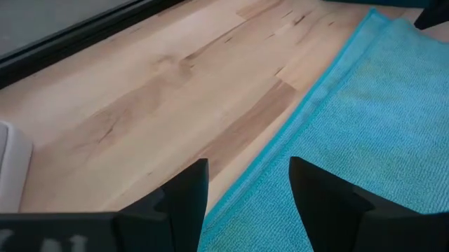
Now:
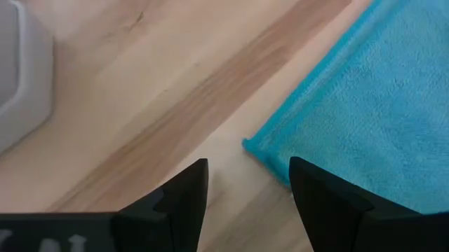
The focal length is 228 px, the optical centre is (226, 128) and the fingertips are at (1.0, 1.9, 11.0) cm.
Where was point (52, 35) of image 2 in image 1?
[32, 143]
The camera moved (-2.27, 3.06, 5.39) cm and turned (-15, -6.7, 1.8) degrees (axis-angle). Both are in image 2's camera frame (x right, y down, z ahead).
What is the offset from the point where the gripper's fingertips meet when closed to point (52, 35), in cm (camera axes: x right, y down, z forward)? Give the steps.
Same point in image 1: (32, 143)
Lens distortion: small
Without the rotation = (32, 143) rotated by (15, 6.7, -1.8) degrees = (71, 89)
Disparity in y = 89 − 35 = 54 px
Pixels from centre = 89 − 128 = -39 px
Depth = (focal length × move down − pixels from centre × move ahead) / disparity = (228 × 3.06 − (-39) × 5.39) / 54 = (697.68 − (-210.21)) / 54 = 907.89 / 54 = 16.8 cm
Right of the camera ≈ -13.0 cm
Down from the camera ≈ -7.0 cm
From the fingertips = (right, down, depth) − fingertips = (-13.0, -7.0, 16.8) − (1.0, 1.9, 11.0) = (-14.0, -8.9, 5.8) cm
Is that point where the fingertips would close? no
